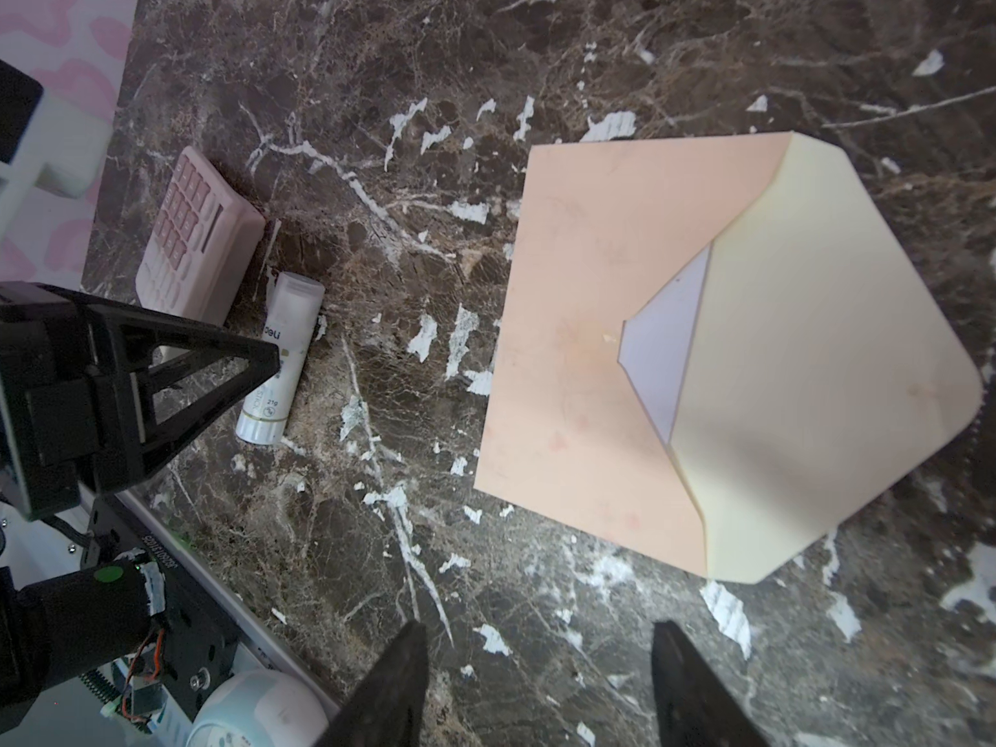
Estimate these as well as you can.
Question: Swiping the pink calculator toward the gripper: left or right, from the camera's view?
Answer: Right

Question: To slide the pink calculator to the horizontal centre of the photo, which way should it move, left or right?
Answer: Right

